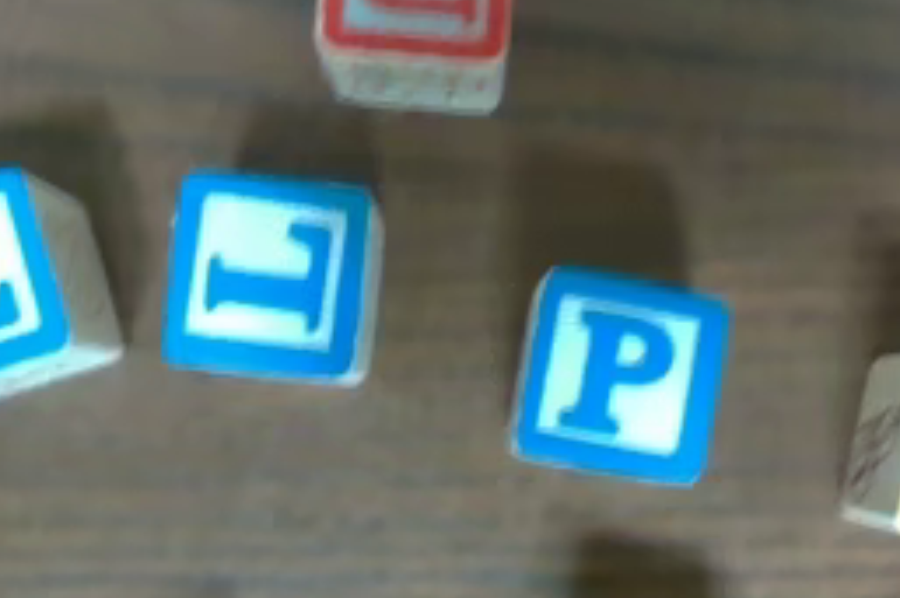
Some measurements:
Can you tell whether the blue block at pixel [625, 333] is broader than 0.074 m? No.
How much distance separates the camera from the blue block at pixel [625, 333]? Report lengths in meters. 0.180 m.
